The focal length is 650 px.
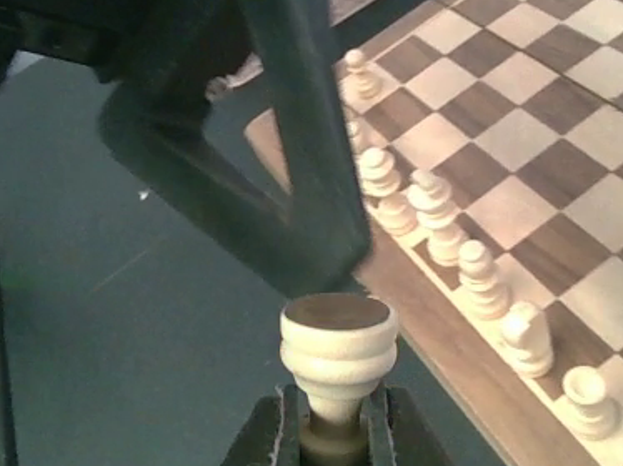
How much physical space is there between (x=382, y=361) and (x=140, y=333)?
0.29 m

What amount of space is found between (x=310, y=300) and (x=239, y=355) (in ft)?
0.79

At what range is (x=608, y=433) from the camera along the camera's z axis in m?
0.22

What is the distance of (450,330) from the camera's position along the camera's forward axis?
0.27 metres

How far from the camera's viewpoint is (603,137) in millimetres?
295

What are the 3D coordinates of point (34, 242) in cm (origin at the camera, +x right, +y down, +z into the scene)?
(-18.6, 0.6, 43.7)

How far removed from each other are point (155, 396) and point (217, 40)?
0.785 feet

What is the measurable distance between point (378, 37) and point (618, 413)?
0.25 meters

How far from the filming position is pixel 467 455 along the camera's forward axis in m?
0.26

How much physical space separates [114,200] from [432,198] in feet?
0.83

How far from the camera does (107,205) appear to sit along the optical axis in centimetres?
43.2

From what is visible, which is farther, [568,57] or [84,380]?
[84,380]

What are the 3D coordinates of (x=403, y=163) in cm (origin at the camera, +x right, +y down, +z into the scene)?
(4.7, -3.5, 32.9)

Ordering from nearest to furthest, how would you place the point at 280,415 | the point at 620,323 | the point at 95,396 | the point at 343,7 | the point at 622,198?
the point at 280,415, the point at 620,323, the point at 622,198, the point at 95,396, the point at 343,7

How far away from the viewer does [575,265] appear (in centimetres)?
26.5

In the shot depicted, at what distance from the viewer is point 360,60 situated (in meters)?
0.35

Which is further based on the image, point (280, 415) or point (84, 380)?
point (84, 380)

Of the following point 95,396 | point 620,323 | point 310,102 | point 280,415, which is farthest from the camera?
point 95,396

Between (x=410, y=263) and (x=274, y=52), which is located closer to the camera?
(x=274, y=52)

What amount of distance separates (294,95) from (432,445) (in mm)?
61

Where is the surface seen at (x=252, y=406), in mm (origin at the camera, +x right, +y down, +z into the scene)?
(-28, 81, 308)

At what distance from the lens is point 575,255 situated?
0.27 metres

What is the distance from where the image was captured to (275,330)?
1.077 feet
